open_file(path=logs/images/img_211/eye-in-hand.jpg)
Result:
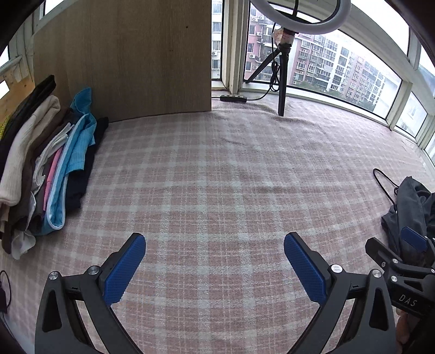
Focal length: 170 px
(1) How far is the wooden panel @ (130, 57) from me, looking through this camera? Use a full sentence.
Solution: Relative to the camera, the wooden panel @ (130, 57) sits at a depth of 24 cm.
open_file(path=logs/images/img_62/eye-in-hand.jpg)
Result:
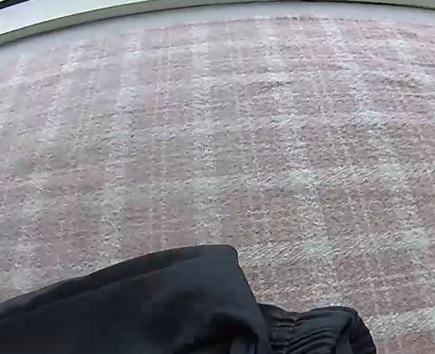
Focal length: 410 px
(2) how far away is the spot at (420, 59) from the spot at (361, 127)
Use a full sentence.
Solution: The direct distance between the spot at (361, 127) and the spot at (420, 59) works out to 10 cm.
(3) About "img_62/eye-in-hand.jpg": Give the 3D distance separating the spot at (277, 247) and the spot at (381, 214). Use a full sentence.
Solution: In the real scene, the spot at (277, 247) and the spot at (381, 214) are separated by 6 cm, point to point.
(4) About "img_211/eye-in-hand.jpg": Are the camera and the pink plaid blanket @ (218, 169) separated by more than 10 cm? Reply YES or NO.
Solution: YES
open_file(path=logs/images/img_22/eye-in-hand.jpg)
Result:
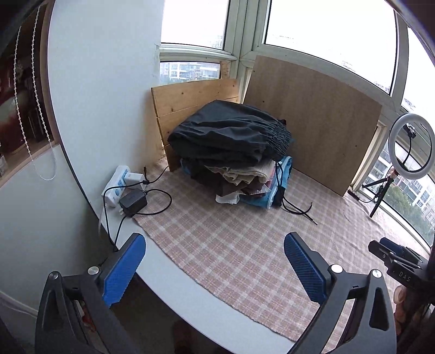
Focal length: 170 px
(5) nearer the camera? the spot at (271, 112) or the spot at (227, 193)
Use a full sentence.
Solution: Comparing the spot at (271, 112) with the spot at (227, 193), the nearer to the camera is the spot at (227, 193).
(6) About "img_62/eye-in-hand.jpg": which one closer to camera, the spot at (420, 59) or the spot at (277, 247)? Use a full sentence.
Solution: Comparing the spot at (420, 59) and the spot at (277, 247), the smaller distance from the camera belongs to the spot at (277, 247).
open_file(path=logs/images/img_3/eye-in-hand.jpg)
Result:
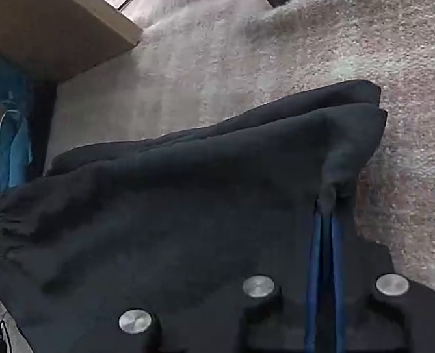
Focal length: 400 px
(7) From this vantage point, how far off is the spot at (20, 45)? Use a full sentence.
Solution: The range from the camera to the spot at (20, 45) is 44 cm.
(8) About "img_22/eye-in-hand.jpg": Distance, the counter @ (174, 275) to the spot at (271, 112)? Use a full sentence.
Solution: The real-world distance between the counter @ (174, 275) and the spot at (271, 112) is approximately 65 cm.
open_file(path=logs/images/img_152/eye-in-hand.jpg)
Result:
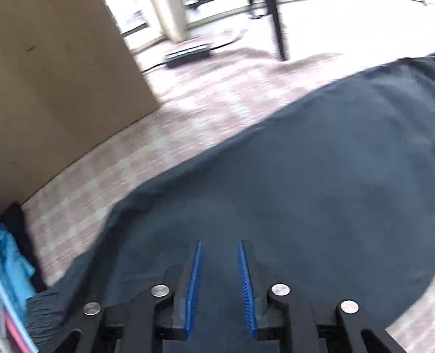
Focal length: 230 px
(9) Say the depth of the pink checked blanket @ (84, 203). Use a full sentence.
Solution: The depth of the pink checked blanket @ (84, 203) is 21 cm.
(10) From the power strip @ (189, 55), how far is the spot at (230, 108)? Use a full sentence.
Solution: The real-world distance between the power strip @ (189, 55) and the spot at (230, 108) is approximately 9 cm.
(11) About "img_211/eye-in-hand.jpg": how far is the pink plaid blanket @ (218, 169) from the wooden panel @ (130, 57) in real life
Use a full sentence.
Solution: A string stretched from the wooden panel @ (130, 57) to the pink plaid blanket @ (218, 169) would measure 30 cm.
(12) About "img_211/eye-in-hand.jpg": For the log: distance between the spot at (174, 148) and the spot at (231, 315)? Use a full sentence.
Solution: The vector from the spot at (174, 148) to the spot at (231, 315) has a length of 25 cm.
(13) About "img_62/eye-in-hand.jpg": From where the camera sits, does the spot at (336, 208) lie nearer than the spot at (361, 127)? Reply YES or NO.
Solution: YES
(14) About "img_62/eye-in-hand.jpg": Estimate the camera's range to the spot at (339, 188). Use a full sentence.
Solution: The spot at (339, 188) has a depth from the camera of 22 cm.
